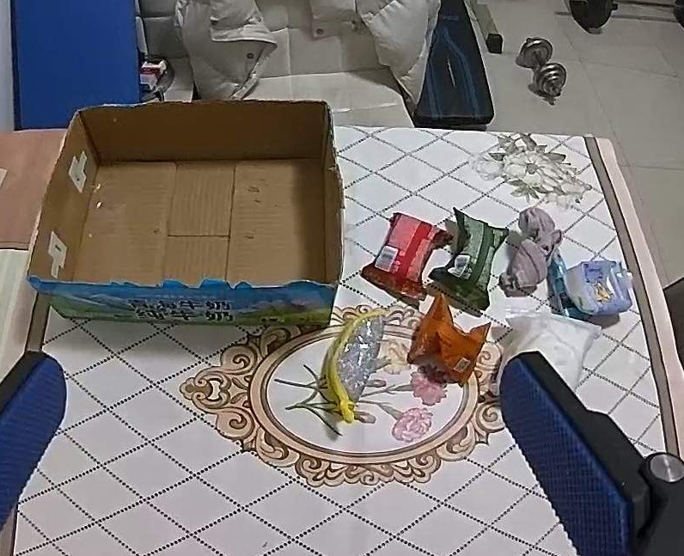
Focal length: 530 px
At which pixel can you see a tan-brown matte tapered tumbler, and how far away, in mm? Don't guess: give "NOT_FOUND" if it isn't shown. NOT_FOUND
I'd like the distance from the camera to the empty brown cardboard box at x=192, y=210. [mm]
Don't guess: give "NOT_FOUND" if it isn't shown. Approx. 645 mm.
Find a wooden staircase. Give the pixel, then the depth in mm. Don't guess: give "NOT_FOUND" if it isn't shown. NOT_FOUND
